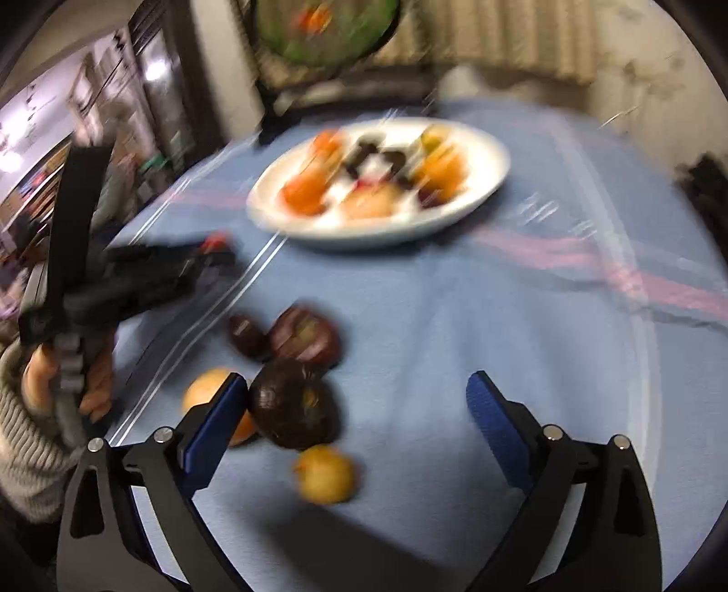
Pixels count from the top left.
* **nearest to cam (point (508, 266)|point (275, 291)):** Point (508, 266)
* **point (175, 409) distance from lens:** 14.4 centimeters
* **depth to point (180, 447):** 6.2 centimeters
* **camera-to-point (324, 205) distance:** 24.2 centimeters
